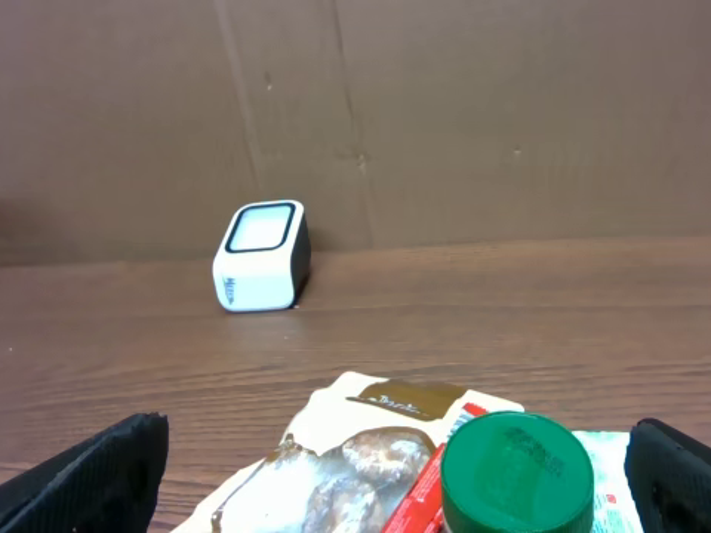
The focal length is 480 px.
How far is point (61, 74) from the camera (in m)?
0.64
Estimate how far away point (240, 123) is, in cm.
61.9
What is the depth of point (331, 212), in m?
0.65
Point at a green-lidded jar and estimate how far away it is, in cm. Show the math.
Location: (516, 461)
Endpoints: (442, 472), (591, 472)
Apparent size = 591 − 442 = 149 px
Real size ≈ 6.2 cm
Distance = focal length × real size ÷ apparent size = 480 × 6.2 ÷ 149 = 20.0 cm
